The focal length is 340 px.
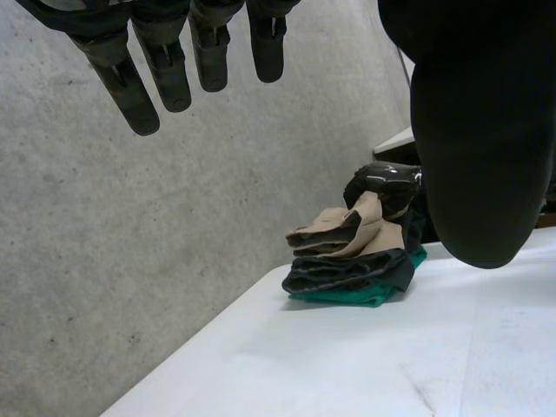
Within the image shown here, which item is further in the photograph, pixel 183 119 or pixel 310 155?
pixel 310 155

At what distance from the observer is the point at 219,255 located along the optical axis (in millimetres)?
838

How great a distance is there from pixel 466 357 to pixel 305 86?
45.06 inches

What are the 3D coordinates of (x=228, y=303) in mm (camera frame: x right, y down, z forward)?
(-122, 225, 832)

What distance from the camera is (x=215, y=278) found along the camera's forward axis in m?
0.81

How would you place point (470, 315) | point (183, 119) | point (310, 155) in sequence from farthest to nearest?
1. point (310, 155)
2. point (183, 119)
3. point (470, 315)

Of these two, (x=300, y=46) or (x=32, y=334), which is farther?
(x=300, y=46)

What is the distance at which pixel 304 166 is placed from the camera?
1.21m

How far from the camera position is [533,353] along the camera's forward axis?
0.35 metres

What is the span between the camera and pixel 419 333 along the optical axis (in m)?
0.45

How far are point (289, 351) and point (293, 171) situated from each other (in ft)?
2.34

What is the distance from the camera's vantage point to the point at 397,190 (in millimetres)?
553

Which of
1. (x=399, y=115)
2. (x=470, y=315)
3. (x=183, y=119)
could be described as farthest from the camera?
(x=399, y=115)

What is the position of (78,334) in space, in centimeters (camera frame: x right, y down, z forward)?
(-33.8, 20.7, 57.0)

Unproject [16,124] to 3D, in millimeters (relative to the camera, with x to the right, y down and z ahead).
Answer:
(-434, -144, 559)

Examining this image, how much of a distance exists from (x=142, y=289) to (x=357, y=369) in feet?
1.46

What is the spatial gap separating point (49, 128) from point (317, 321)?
578 mm

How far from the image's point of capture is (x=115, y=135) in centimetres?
68.8

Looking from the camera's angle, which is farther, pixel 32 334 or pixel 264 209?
pixel 264 209

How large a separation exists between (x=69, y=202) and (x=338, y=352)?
20.34 inches

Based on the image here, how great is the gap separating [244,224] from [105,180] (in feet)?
1.23

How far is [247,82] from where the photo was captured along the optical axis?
1052 millimetres

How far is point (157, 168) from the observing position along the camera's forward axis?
752mm
